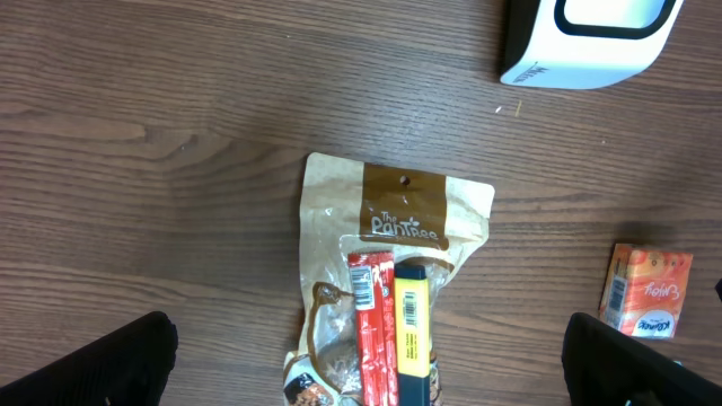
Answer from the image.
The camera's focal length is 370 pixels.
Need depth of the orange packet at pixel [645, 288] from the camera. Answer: approx. 29.6 centimeters
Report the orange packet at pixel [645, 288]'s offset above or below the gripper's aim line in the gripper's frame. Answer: down: 12.0 centimeters
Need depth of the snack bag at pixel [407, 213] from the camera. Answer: approx. 27.9 centimeters
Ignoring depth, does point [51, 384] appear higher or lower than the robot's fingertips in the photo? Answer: lower
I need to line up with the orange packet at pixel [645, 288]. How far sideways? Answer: right: 23.2 centimeters
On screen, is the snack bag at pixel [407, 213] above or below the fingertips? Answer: above
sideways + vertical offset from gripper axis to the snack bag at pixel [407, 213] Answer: right: 3.5 centimeters, then down: 5.8 centimeters
